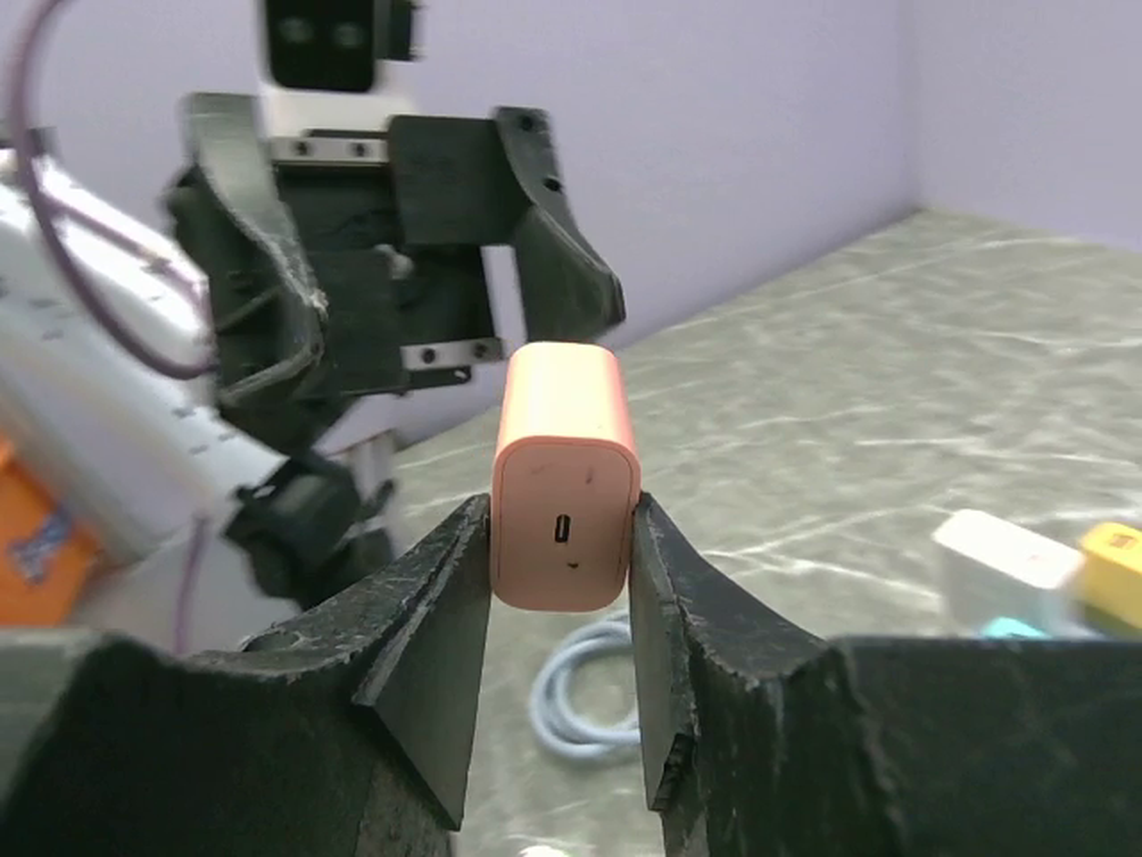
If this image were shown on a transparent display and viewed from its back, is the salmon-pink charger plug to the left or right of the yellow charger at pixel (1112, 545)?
right
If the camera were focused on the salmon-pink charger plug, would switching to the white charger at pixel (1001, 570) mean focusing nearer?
no
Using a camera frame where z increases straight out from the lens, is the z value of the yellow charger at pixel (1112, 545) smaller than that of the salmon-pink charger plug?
no
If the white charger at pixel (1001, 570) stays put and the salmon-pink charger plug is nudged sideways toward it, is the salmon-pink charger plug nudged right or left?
right
